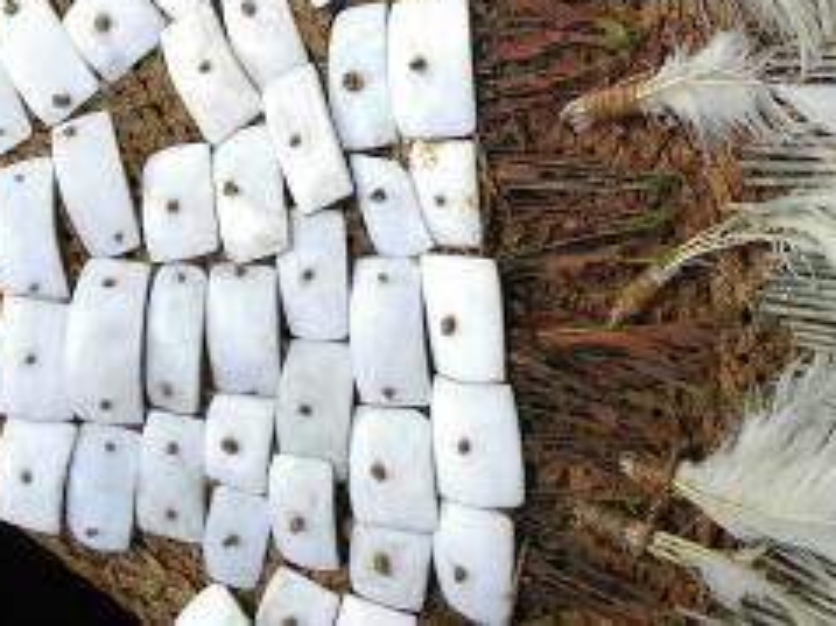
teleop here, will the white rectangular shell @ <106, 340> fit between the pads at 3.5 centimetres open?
yes
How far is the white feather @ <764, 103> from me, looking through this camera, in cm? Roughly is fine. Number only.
50
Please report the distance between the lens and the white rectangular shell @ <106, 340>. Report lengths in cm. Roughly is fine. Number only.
55
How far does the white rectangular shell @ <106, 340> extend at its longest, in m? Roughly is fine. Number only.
0.03
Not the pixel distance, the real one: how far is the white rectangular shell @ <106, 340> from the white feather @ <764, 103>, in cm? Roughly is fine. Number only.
14
